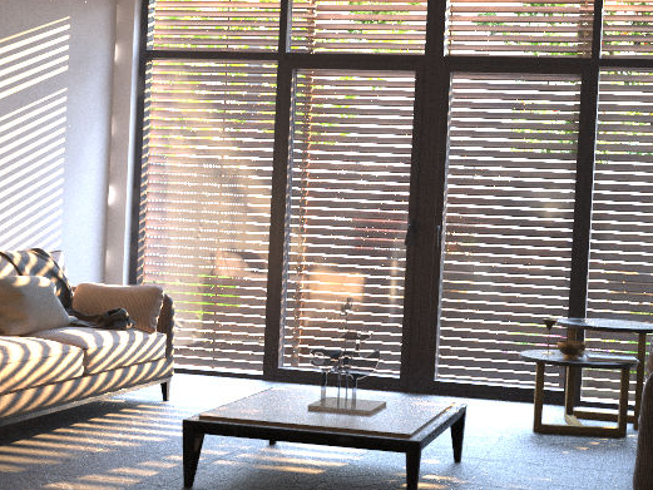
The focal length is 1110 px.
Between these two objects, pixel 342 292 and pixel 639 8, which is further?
pixel 342 292

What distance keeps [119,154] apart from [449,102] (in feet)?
8.26

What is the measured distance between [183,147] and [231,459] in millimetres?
3628

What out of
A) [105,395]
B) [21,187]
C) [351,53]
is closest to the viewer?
[105,395]

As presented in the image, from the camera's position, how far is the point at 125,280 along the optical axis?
8545mm

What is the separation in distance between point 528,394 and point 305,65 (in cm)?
287

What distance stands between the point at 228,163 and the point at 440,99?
1.69 m

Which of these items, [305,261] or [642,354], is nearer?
[642,354]

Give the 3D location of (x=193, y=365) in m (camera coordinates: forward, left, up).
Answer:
(8.52, 1.00, -0.91)

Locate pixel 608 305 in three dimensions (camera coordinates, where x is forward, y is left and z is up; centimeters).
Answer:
(760, -196, -42)

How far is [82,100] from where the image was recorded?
8.10 meters

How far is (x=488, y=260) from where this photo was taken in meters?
7.85

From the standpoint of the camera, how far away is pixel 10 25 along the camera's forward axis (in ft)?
23.7

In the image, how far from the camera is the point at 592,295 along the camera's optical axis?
25.0 feet

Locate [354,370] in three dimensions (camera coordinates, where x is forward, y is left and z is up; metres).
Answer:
(5.18, -0.13, -0.59)

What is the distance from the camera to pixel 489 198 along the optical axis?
25.8ft

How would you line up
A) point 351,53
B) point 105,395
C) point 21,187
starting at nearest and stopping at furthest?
point 105,395 < point 21,187 < point 351,53

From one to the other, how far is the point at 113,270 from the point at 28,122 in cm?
149

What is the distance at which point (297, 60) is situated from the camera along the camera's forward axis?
8193mm

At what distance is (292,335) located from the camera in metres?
8.29

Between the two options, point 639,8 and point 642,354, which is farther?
point 639,8

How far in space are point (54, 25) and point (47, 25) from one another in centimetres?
9

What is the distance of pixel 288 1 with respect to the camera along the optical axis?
8.24 meters
